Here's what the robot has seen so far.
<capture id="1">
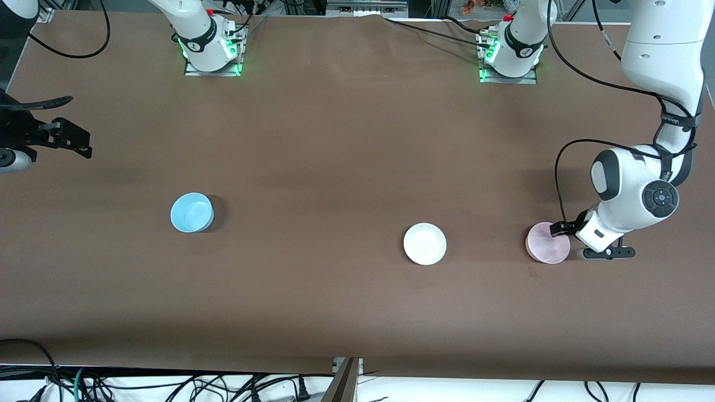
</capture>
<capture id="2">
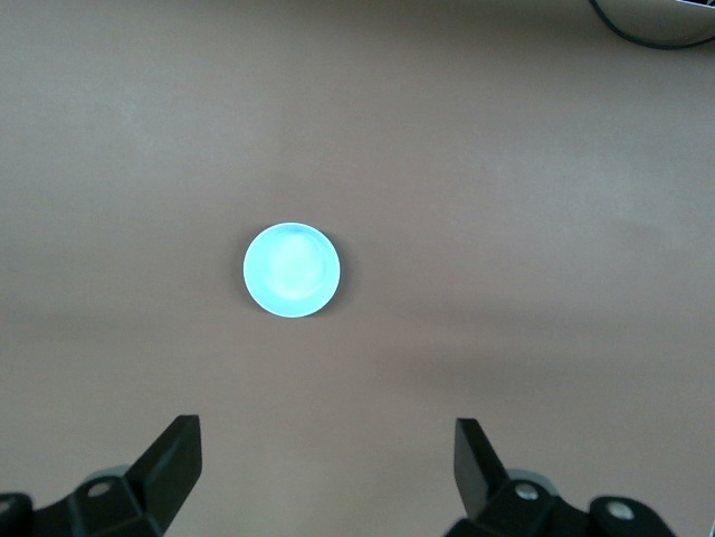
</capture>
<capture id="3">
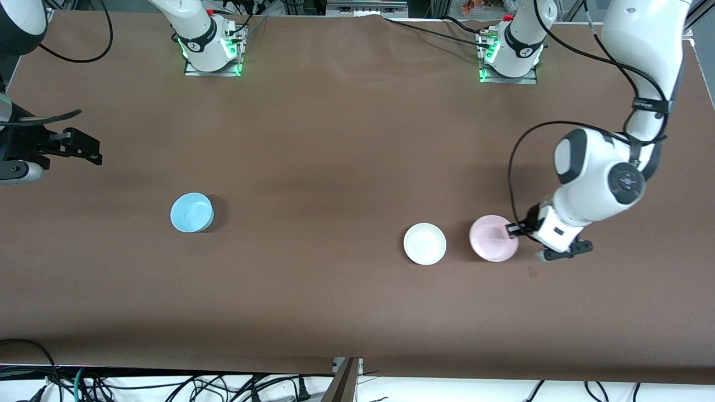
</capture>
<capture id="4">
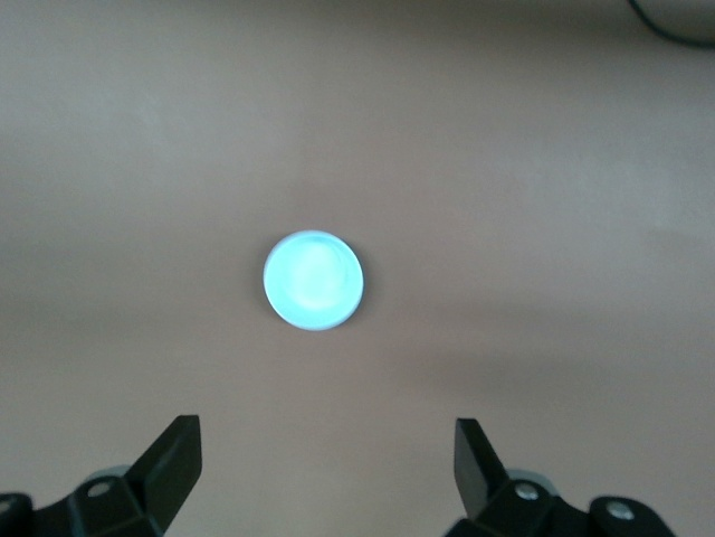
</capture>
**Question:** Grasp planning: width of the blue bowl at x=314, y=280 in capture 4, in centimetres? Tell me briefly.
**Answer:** 12.5 cm

